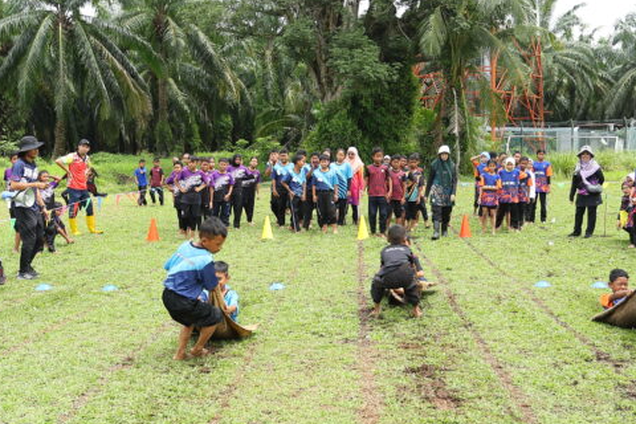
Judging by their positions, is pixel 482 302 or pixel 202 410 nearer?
pixel 202 410

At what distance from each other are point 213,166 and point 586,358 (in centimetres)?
1095

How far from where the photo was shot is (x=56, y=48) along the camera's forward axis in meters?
31.0

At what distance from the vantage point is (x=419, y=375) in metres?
6.54

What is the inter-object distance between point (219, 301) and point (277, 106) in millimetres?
25776

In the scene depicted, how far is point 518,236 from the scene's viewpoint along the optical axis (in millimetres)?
15246

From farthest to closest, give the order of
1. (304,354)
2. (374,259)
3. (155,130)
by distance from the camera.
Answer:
1. (155,130)
2. (374,259)
3. (304,354)

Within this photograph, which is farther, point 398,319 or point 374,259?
point 374,259

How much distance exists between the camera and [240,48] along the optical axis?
39344 millimetres

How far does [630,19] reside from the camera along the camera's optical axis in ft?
169

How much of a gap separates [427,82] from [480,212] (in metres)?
14.8

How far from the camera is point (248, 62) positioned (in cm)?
4275

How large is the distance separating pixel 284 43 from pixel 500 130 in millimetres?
12369

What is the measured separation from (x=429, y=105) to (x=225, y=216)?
16413 mm

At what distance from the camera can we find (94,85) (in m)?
31.7

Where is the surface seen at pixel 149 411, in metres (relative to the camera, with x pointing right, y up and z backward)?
(-1.17, -1.39, -5.77)

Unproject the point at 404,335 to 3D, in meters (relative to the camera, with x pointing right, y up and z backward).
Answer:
(0.85, -1.21, -7.95)

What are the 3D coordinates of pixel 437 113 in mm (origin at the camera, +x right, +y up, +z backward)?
(4075, 3327, -27846)

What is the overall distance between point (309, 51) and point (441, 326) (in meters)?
19.2

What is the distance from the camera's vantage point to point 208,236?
6.88m

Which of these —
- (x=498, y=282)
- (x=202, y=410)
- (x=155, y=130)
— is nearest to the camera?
(x=202, y=410)

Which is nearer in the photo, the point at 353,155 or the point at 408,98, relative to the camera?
the point at 353,155

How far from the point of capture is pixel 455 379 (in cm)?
638
